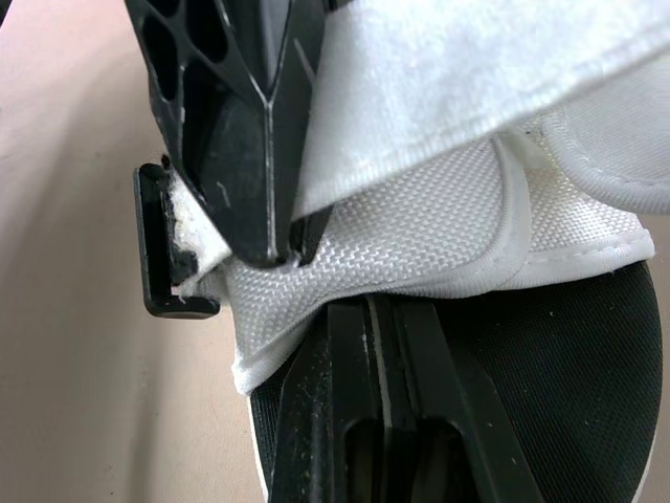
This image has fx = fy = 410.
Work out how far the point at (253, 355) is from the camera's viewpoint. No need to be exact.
8cm
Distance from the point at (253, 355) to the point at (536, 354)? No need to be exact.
6cm
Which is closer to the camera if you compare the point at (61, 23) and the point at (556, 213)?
the point at (556, 213)
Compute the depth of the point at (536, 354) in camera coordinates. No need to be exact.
9cm
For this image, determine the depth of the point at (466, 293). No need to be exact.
8cm
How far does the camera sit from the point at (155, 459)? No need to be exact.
11cm
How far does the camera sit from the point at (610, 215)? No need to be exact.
10cm
